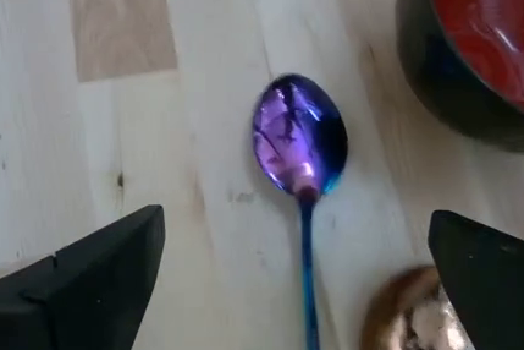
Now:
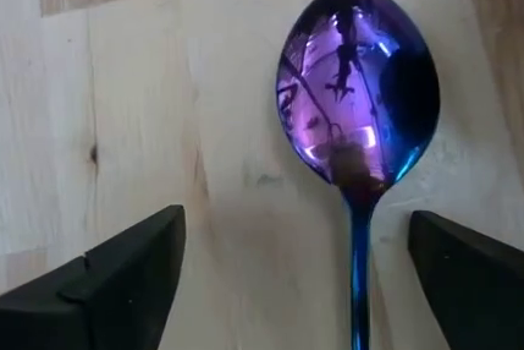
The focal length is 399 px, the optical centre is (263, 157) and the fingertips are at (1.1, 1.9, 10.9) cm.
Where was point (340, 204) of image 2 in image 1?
[294, 209]
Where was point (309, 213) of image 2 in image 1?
[274, 218]
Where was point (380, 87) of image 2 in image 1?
[312, 138]
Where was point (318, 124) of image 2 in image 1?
[275, 160]
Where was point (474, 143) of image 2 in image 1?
[369, 174]
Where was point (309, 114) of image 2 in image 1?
[270, 154]
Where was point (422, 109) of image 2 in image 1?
[337, 152]
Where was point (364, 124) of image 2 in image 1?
[304, 161]
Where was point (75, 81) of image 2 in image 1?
[105, 129]
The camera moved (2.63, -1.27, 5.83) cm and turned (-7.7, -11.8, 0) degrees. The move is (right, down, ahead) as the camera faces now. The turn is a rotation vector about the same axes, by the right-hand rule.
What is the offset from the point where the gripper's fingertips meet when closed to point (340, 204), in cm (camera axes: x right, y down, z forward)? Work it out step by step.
Match in image 1: (294, 209)
Lens distortion: small
Corrected for the turn = (294, 209) rotated by (7.7, 11.8, 0) degrees = (379, 156)
Parallax in y = 156 − 204 = -48 px
Pixels from centre = 156 − 157 = -1 px
Depth = (focal length × move down − pixels from centre × move ahead) ÷ parallax = (399 × (-1.27) − (-1) × 5.83) ÷ (-48) = (-506.73 − (-5.83)) ÷ (-48) = -500.9 ÷ (-48) = 10.4 cm
Right of the camera = (x − centre x) × depth ÷ focal length = (340 − 263) × 10.4 ÷ 399 = 2.0 cm
Down from the camera = (y − centre y) × depth ÷ focal length = (204 − 157) × 10.4 ÷ 399 = 1.2 cm
Offset = (right, down, depth) − fingertips = (2.0, 1.2, 10.4) − (1.1, 1.9, 10.9) = (0.9, -0.7, -0.5) cm
Would the fingertips close on that exact spot? yes
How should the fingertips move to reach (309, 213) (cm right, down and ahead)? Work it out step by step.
Match in image 1: (274, 218)
Lens distortion: small
Corrected for the turn = (274, 218) rotated by (7.7, 11.8, 0) degrees = (357, 165)
Parallax in x = 357 − 309 = 48 px
Pixels from centre = 357 − 263 = 94 px
Depth = (focal length × move right − pixels from centre × move ahead) ÷ parallax = (399 × 2.63 − 94 × 5.83) ÷ 48 = (1049.37 − 548.02) ÷ 48 = 501.35 ÷ 48 = 10.4 cm
Right of the camera = (x − centre x) × depth ÷ focal length = (309 − 263) × 10.4 ÷ 399 = 1.2 cm
Down from the camera = (y − centre y) × depth ÷ focal length = (213 − 157) × 10.4 ÷ 399 = 1.5 cm
Offset = (right, down, depth) − fingertips = (1.2, 1.5, 10.4) − (1.1, 1.9, 10.9) = (0.1, -0.4, -0.5) cm
Would the fingertips close on that exact spot? yes
